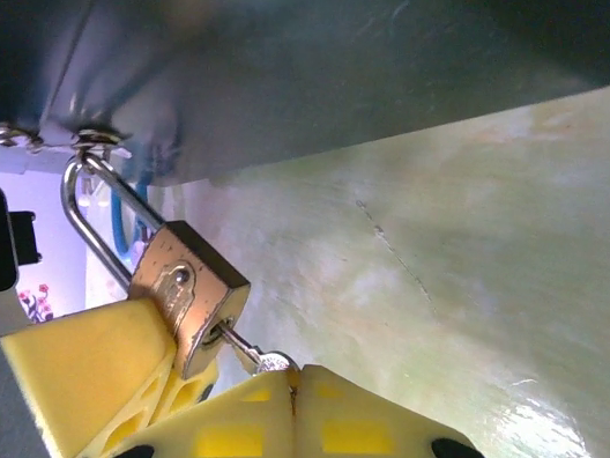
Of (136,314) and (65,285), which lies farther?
(65,285)

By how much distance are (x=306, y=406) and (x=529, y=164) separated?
6.6 centimetres

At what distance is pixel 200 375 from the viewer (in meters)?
0.127

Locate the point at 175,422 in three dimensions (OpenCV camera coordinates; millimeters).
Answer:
(-20, 30, 70)

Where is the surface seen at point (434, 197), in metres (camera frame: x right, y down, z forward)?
(0.033, -0.008, 0.115)

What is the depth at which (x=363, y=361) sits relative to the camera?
0.139 m

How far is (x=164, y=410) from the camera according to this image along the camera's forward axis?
11.9 cm

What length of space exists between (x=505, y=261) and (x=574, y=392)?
28 mm

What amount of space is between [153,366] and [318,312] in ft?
0.220

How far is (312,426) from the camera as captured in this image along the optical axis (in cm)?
6.9

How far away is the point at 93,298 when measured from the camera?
54.8 centimetres

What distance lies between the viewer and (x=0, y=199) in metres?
0.168

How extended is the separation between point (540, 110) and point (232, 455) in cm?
8.8

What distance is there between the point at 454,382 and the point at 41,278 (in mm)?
659

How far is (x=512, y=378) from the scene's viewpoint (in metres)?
0.099

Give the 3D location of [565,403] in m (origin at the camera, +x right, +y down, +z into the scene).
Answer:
(0.051, 0.034, 0.090)

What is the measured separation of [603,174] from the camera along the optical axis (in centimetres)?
8.4

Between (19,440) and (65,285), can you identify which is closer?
(19,440)

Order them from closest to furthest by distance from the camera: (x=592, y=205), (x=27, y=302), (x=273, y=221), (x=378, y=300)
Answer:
(x=592, y=205) < (x=378, y=300) < (x=273, y=221) < (x=27, y=302)

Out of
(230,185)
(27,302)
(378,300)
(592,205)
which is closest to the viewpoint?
(592,205)

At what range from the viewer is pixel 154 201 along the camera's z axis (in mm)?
321

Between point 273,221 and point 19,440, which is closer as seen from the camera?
point 19,440

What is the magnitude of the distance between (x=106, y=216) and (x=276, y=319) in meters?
0.350
